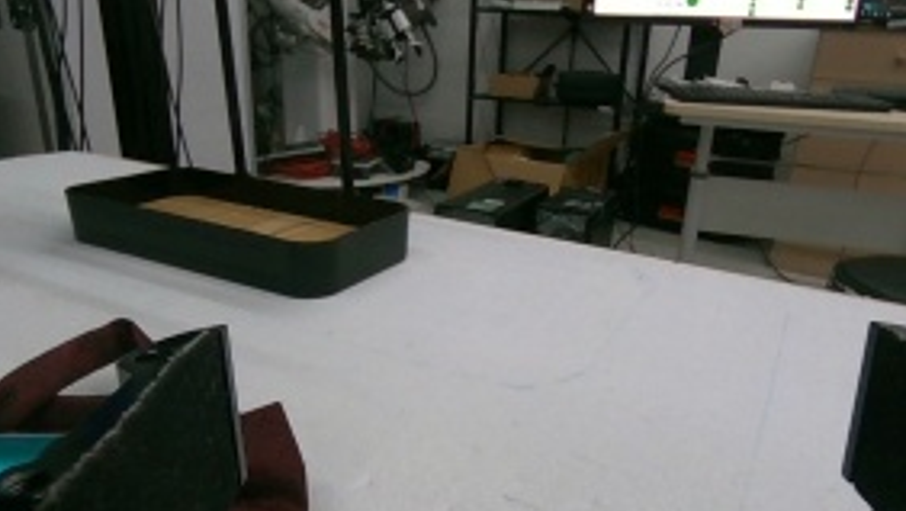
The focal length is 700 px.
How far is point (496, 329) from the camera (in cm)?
33.0
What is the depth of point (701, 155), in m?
1.733
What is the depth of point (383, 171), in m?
3.078
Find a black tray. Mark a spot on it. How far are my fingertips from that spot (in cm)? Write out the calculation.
Where the fingertips would meet: at (524, 370), depth ≈ 11.2 cm
Black tray: at (306, 271), depth ≈ 35.1 cm
Ahead = object depth - fingertip depth = 35.1 - 11.2 = 23.9 cm
Right of the fingertips ≈ -9.0 cm
Down from the fingertips ≈ -3.6 cm
Straight-line distance = sqrt(ahead^2 + right^2 + down^2) = sqrt(23.9^2 + (-9.0)^2 + (-3.6)^2) = 25.8 cm
